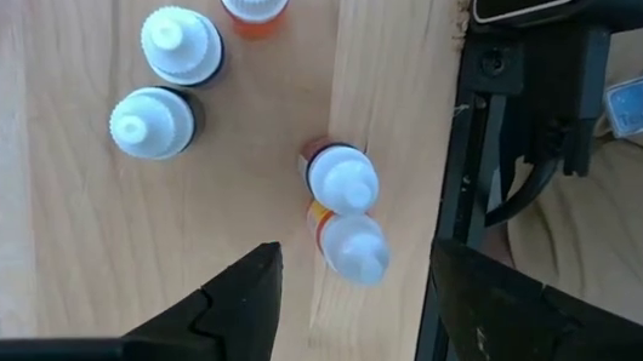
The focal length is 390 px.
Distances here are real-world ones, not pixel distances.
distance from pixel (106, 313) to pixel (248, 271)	0.082 meters
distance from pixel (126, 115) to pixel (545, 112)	0.111 meters
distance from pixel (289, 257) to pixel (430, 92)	0.076 meters
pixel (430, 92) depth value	0.137 meters
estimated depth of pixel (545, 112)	0.114 meters
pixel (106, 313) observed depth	0.134 meters
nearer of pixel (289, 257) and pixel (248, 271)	Pixel (248, 271)
